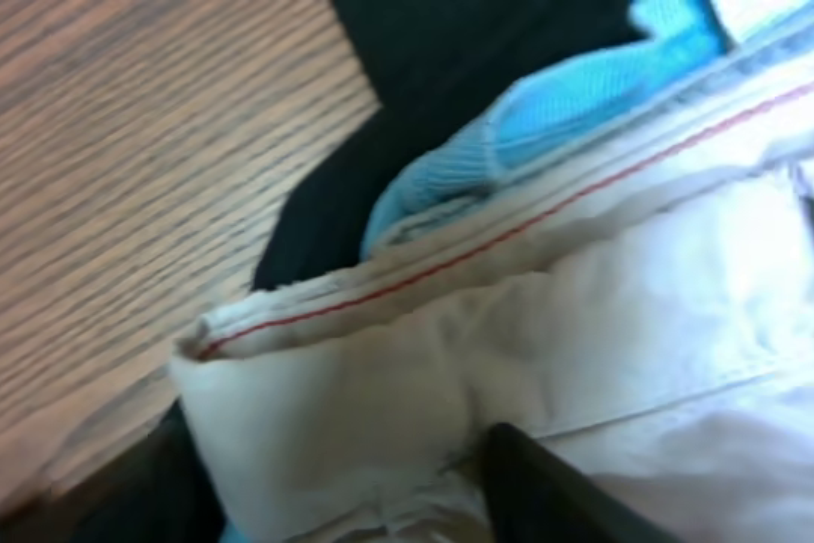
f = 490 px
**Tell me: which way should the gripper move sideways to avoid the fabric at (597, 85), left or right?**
left

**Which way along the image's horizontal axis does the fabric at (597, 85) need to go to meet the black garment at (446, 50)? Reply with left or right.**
left

